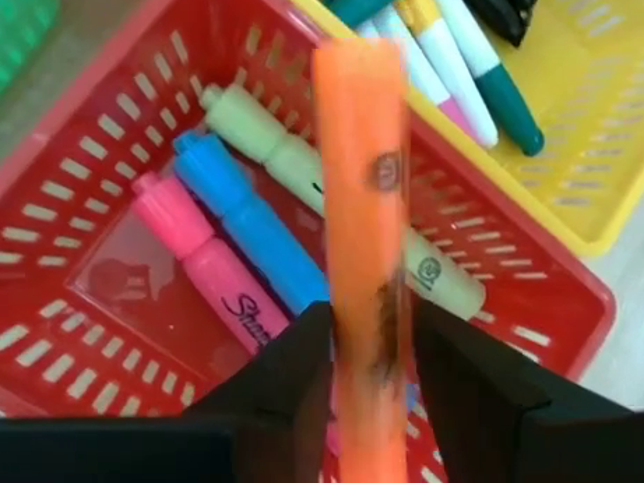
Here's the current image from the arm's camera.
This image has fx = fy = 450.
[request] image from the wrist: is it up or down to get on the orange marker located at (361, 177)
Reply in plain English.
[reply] Move up in the image.
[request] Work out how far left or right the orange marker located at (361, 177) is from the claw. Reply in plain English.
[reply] 0.4cm to the left or so.
